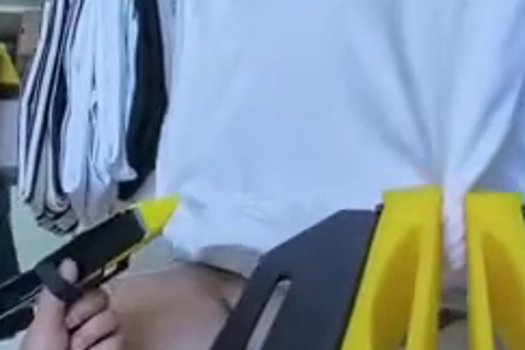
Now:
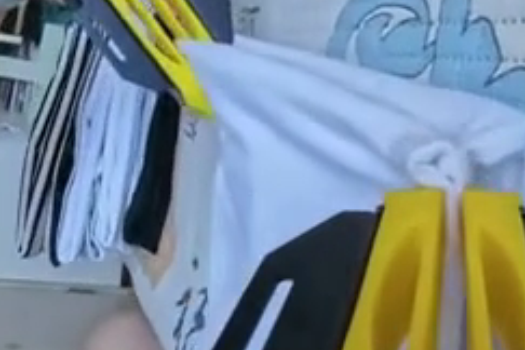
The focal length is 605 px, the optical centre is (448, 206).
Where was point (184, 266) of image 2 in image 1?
[193, 97]
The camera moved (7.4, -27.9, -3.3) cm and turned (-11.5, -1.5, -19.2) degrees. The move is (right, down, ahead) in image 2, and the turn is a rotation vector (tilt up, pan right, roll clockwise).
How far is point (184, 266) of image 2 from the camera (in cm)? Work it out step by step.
Same point in image 1: (193, 97)
Lens distortion: too large to triangulate
Estimated depth ~ 45.6 cm
